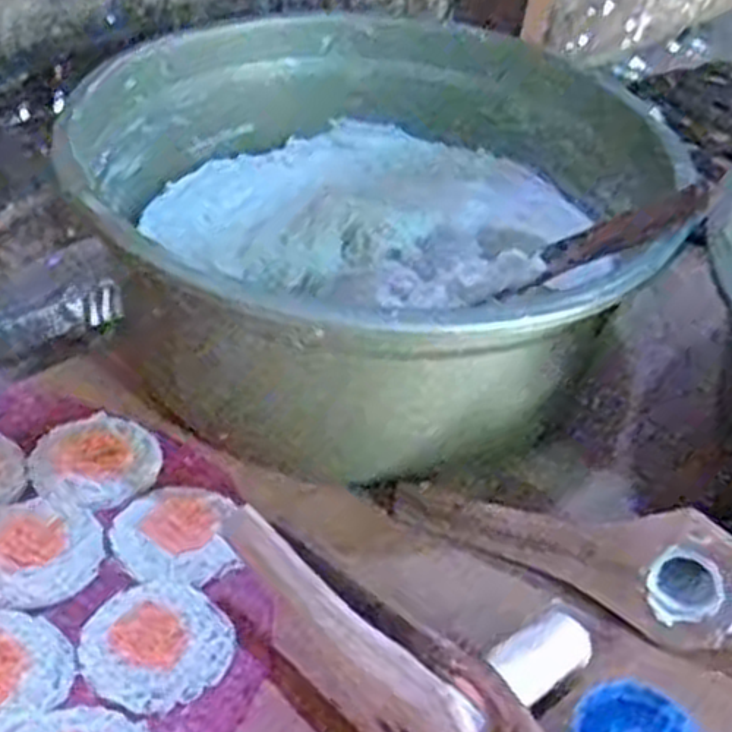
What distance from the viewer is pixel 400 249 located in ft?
2.799

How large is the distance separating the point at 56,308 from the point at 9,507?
0.308 metres

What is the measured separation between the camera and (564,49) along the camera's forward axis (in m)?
1.385

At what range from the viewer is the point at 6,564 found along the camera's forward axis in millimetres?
648

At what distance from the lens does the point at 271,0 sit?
102.6 centimetres

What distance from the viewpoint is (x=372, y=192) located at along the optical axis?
0.894 meters

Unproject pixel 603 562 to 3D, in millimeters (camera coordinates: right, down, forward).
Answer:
(137, 113, 661)

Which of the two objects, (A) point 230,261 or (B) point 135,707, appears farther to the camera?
(A) point 230,261

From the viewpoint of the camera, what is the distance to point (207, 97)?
0.892 metres

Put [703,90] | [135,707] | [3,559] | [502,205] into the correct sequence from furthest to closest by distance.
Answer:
[703,90], [502,205], [3,559], [135,707]

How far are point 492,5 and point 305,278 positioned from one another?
0.509m

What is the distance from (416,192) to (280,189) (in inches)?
4.29

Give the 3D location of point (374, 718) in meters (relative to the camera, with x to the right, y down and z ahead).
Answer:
(0.003, 0.169, 0.550)

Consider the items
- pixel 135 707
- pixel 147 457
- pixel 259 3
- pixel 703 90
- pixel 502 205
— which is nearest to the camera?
pixel 135 707

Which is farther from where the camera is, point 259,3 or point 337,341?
point 259,3

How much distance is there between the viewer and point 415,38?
0.925m

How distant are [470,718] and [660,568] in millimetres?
160

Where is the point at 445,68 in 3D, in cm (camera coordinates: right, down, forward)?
(6.5, -24.4, 92.5)

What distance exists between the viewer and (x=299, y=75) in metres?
0.923

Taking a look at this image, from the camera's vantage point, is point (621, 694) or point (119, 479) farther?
point (119, 479)

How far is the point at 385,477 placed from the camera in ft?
2.393

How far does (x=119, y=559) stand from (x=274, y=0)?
580 millimetres

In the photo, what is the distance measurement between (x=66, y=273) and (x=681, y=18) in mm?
1015
